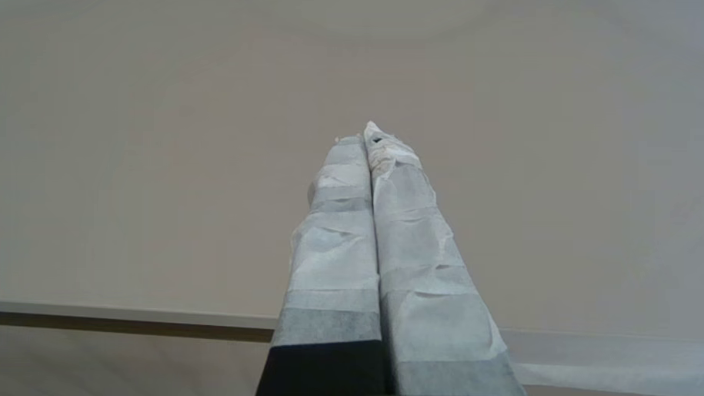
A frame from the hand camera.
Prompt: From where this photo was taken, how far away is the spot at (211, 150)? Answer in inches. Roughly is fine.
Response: 11

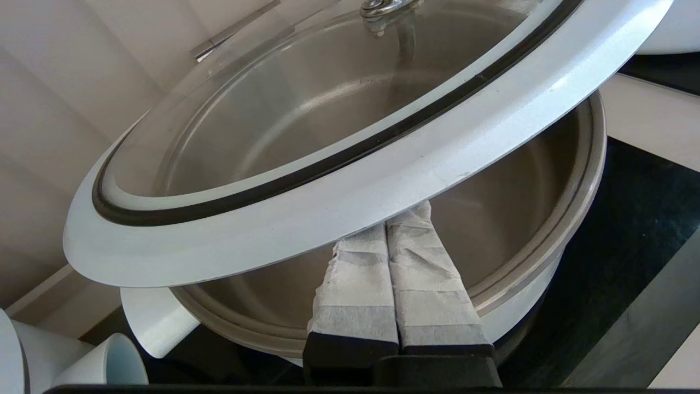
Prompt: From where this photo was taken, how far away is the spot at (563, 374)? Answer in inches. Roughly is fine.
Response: 10

